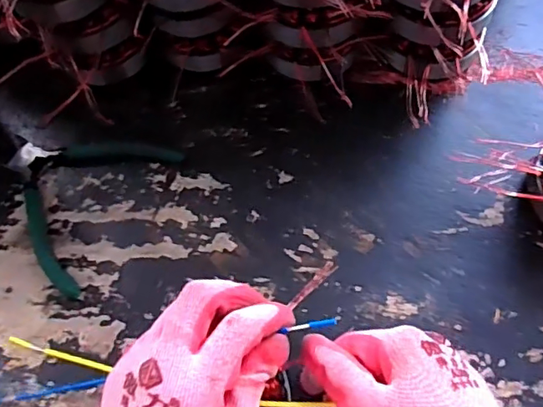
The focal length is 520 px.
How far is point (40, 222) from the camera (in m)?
0.41
